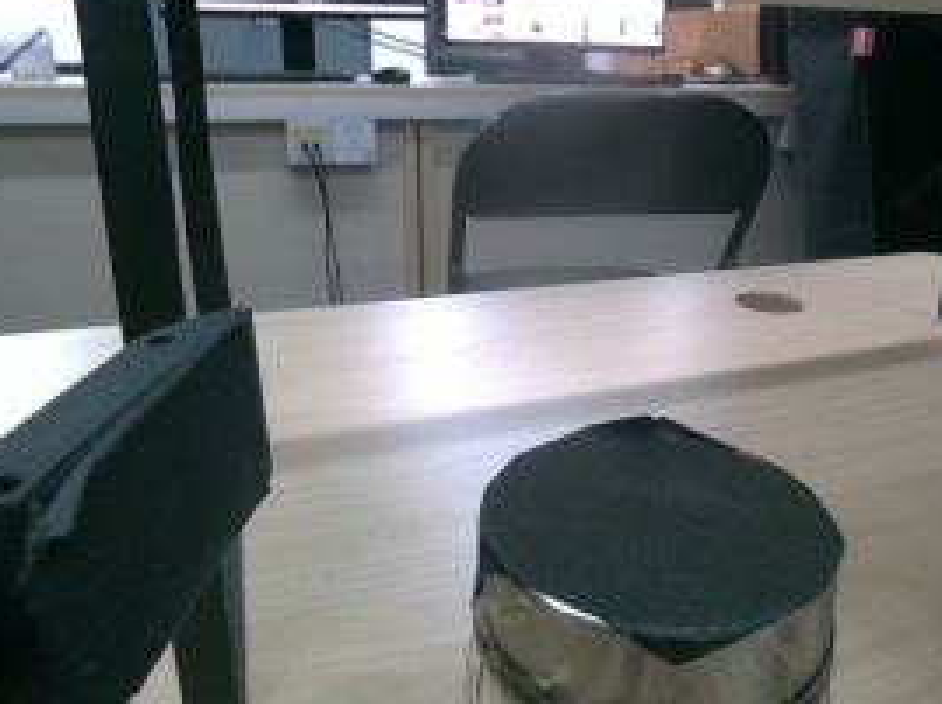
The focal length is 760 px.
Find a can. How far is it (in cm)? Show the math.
Location: (656, 576)
Opposite edges: (478, 558), (842, 558)
Size in pixels = 842 - 478 = 364 px
Physical size ≈ 5.1 cm
Distance from the camera = focal length × physical size / size in pixels = 760 × 5.1 / 364 = 10.6 cm
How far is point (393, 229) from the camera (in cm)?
155.8
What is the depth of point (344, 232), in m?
1.52
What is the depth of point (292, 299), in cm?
151.8
